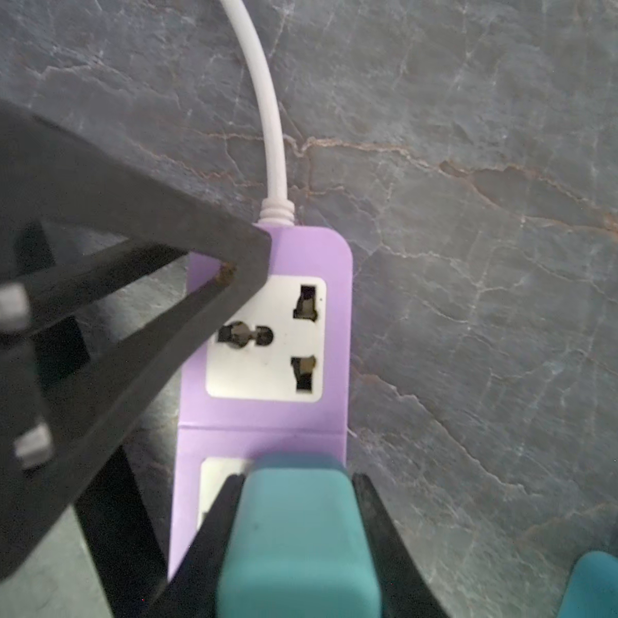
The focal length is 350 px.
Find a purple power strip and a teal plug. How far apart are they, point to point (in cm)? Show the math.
Purple power strip: at (224, 428), depth: about 9.9 cm
Teal plug: at (609, 588), depth: about 11.5 cm
Difference in the image plane: about 13.6 cm
Depth difference = 11.5 - 9.9 = 1.6 cm
Straight-line distance = sqrt(difference in the image plane^2 + depth difference^2) = sqrt(13.6^2 + 1.6^2) = 13.7 cm
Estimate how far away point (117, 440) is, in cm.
6.6
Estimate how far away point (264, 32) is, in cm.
13.9
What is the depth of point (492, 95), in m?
0.137
